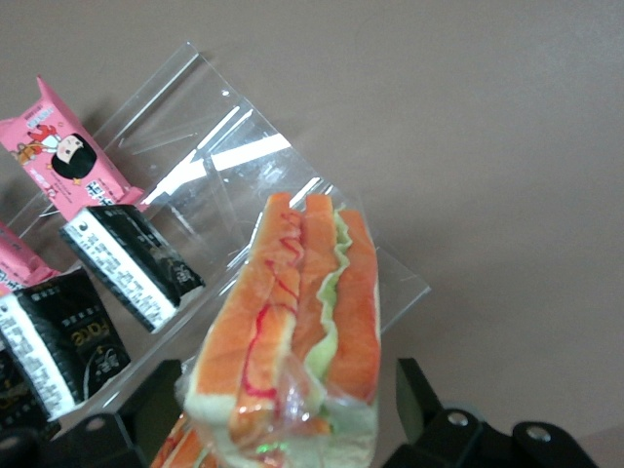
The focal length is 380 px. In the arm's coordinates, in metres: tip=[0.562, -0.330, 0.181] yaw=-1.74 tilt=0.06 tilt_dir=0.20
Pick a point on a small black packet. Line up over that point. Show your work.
Small black packet: at (113, 238)
Going straight down, the gripper lands at: (292, 363)
Offset right in the picture ≈ -0.098 m
Offset up in the picture ≈ 0.050 m
Picture right, in the arm's axes = (cos(yaw), sin(yaw)) = (cos(-1.74), sin(-1.74)) = (-0.168, -0.986)
Picture up, in the arm's axes = (-sin(yaw), cos(yaw)) = (0.986, -0.168)
Move = offset right · picture right + offset up · picture up = -0.098 · (-0.168, -0.986) + 0.050 · (0.986, -0.168) = (0.066, 0.088) m
Target = tip + move = (0.562, -0.330) + (0.066, 0.088) = (0.628, -0.242) m
Distance to move = √(0.066² + 0.088²) = 0.110 m
Lined up before moving (within 0.02 m)? 0.110 ≥ 0.02, so no
